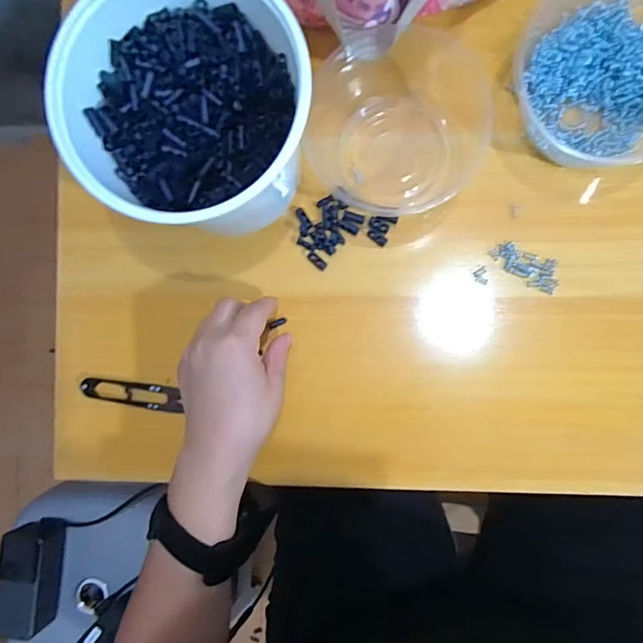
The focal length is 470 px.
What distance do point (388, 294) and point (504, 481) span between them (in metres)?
0.216

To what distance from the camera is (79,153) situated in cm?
34.0

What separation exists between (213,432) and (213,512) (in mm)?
54

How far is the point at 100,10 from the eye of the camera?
1.125 feet

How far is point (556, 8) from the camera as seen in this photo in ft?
1.221

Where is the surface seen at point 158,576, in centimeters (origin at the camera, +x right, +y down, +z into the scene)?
(-11.6, 18.3, 32.7)

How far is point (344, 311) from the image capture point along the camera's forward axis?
449 millimetres

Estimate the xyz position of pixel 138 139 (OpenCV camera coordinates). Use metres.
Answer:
(-0.132, -0.129, 0.374)

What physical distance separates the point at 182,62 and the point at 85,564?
612 millimetres

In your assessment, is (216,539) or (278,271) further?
(278,271)

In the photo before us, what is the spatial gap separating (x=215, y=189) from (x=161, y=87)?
75 mm

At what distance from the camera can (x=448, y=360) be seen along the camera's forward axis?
466 millimetres

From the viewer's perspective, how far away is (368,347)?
46.2 cm

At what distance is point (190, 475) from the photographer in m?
0.321

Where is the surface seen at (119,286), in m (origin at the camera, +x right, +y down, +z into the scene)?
(-0.176, -0.028, 0.437)

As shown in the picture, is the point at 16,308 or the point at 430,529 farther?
the point at 16,308

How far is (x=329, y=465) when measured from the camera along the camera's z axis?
455 mm

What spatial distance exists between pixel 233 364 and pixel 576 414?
0.320 metres

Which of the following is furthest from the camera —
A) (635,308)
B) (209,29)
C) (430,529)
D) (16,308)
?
(16,308)

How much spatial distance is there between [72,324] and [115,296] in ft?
0.153

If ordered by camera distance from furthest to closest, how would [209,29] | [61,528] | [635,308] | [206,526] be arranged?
[61,528] → [635,308] → [209,29] → [206,526]

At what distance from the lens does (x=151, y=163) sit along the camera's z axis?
37.2 cm

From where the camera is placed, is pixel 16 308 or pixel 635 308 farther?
pixel 16 308
